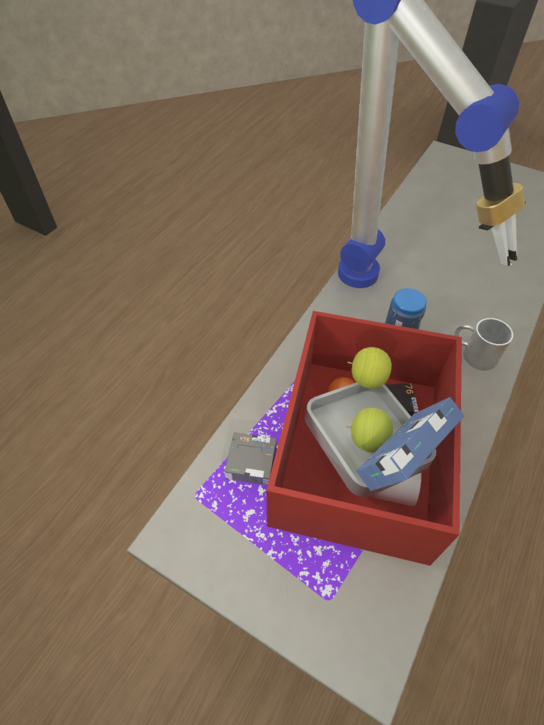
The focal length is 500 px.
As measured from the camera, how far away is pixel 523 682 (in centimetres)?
130.4

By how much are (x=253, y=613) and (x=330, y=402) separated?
15.85 inches

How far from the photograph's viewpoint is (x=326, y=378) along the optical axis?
1.128m

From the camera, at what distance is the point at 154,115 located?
3063 mm

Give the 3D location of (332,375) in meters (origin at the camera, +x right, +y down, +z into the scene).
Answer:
(0.138, 0.030, 1.133)

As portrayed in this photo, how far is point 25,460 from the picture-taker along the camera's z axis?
1675 millimetres

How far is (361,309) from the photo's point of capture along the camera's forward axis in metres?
1.260

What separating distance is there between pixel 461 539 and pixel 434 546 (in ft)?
2.684

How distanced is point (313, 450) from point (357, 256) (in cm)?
50.8

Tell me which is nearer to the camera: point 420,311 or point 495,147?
point 495,147

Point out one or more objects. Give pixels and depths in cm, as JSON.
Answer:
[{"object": "box", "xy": [410, 445], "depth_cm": 76.9}, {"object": "mug", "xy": [482, 349], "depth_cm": 110.0}]

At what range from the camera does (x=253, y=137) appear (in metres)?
2.915

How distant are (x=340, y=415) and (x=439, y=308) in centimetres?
47.8

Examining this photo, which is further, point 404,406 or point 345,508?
point 404,406

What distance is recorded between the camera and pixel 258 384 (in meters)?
1.121

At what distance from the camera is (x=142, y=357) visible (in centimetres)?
193.8

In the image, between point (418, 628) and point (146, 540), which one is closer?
point (418, 628)

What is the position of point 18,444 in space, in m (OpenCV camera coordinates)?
(-0.870, 0.281, 1.711)
